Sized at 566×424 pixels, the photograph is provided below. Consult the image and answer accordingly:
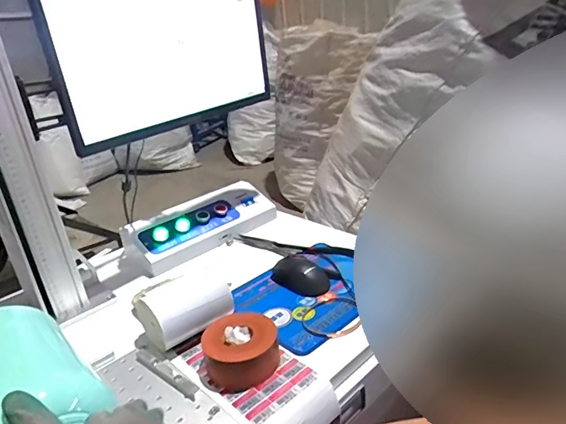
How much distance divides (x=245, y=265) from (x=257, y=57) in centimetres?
44.2

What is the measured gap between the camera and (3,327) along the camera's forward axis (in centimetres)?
50.2

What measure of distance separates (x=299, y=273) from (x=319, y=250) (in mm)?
138

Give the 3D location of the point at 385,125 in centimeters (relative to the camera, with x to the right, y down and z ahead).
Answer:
(27.2, -23.1, 118.1)

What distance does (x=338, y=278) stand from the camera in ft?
2.527

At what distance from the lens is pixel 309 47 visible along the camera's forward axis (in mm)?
2781

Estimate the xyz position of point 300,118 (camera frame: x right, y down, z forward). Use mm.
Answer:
(117, -618, 2928)

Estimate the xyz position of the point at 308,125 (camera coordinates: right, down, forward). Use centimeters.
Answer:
(16.9, -57.4, 293.1)

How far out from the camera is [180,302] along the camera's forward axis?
644mm

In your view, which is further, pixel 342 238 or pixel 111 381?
pixel 342 238

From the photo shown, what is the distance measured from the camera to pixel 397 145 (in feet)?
3.825

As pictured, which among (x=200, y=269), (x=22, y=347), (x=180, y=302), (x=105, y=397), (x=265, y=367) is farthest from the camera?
(x=200, y=269)

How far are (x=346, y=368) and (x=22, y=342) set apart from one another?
1.248ft

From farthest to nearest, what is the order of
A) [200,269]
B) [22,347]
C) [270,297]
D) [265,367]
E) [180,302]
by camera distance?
[200,269] > [270,297] > [180,302] > [265,367] > [22,347]

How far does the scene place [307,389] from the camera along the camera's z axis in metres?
0.546

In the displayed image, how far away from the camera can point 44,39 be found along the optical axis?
612mm

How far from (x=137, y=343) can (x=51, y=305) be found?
6.61 inches

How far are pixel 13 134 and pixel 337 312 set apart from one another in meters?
0.530

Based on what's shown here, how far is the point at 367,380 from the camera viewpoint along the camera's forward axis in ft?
1.982

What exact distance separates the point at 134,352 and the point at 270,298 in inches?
8.81

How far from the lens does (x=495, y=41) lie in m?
1.246

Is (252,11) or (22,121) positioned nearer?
(22,121)

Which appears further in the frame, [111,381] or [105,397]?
[111,381]
